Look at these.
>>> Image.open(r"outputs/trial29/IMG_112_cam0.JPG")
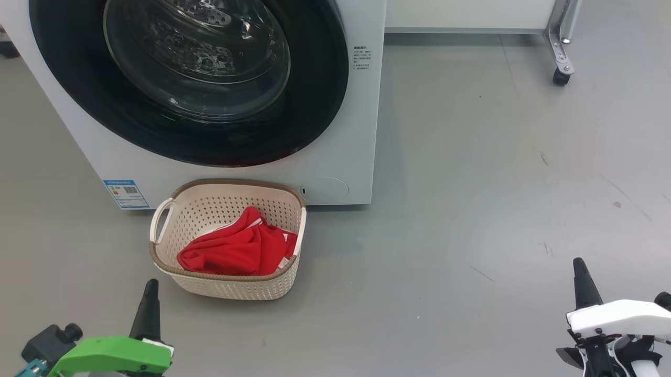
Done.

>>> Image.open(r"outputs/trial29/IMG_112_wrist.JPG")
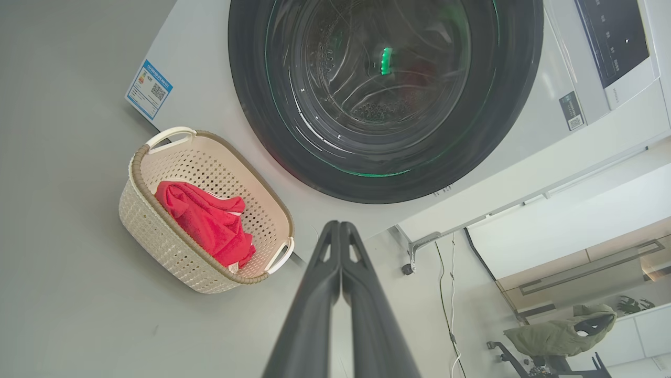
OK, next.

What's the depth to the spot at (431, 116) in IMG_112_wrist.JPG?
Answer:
about 0.438 metres
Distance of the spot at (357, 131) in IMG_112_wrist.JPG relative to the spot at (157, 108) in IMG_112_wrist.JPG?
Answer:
about 0.399 metres
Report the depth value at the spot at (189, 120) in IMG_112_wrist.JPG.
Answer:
about 0.508 metres
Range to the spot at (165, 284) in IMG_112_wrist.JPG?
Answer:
about 0.457 metres
